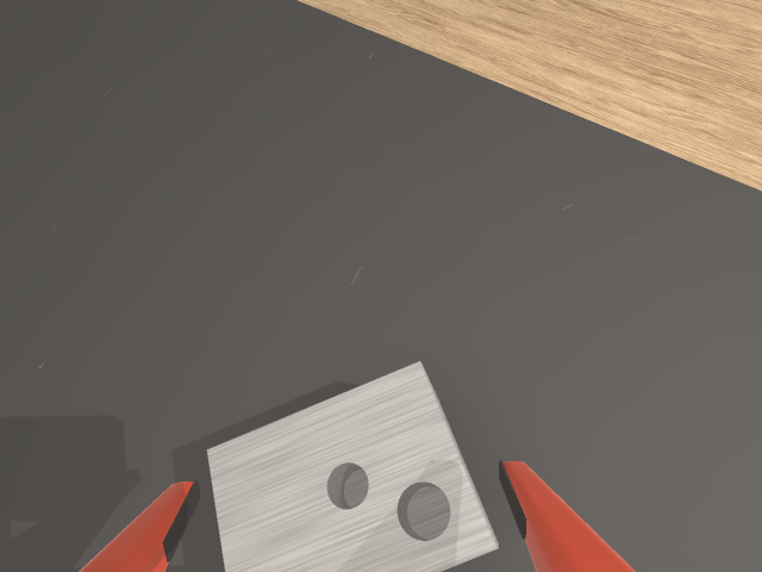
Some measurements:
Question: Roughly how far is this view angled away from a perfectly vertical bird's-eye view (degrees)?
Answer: Roughly 30 degrees

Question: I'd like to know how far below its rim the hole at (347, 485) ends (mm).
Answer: Roughly 19 millimetres

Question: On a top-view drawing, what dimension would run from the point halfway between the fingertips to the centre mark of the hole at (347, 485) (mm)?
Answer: Roughly 9 millimetres

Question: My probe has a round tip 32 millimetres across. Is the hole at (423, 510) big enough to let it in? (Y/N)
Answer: N

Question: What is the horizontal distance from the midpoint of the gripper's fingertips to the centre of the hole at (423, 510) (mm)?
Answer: Roughly 17 millimetres

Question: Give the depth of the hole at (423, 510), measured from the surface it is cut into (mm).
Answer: Roughly 19 millimetres

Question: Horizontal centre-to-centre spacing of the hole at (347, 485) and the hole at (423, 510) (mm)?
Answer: Roughly 26 millimetres

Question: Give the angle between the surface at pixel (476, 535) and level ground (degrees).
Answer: Roughly 0 degrees

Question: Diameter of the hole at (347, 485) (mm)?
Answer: Roughly 14 millimetres

